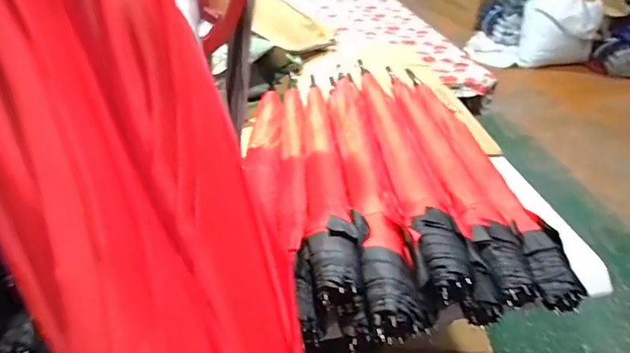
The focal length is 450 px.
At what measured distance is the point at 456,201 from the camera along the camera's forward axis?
2.158ft

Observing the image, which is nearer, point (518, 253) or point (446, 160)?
point (518, 253)

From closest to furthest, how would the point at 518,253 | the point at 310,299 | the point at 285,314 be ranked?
the point at 285,314 → the point at 310,299 → the point at 518,253

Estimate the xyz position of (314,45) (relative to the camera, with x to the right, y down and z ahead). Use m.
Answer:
(-0.002, -0.336, 1.151)

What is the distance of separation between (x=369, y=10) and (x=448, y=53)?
0.407 meters

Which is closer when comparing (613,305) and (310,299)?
(310,299)

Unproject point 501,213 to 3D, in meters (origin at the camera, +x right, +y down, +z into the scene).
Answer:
(0.263, 0.052, 0.630)

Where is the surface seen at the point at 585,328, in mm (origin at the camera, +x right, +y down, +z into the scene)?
(841, 471, 1376)

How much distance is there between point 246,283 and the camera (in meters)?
0.189

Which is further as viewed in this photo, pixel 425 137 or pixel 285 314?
pixel 425 137

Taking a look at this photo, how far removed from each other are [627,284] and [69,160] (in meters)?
1.866

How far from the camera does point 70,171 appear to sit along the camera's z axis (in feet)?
0.450

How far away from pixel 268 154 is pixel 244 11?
229 mm

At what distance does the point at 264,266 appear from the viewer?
195mm

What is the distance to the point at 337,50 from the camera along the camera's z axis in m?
1.168

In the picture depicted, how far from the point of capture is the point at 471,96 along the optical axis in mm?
1124

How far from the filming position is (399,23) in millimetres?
1431

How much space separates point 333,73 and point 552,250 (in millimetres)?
597

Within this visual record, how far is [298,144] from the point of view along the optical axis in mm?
749

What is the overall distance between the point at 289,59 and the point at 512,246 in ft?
2.216

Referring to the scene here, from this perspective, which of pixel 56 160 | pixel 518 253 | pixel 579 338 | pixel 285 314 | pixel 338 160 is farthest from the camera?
pixel 579 338

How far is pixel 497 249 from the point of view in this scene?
1.886ft
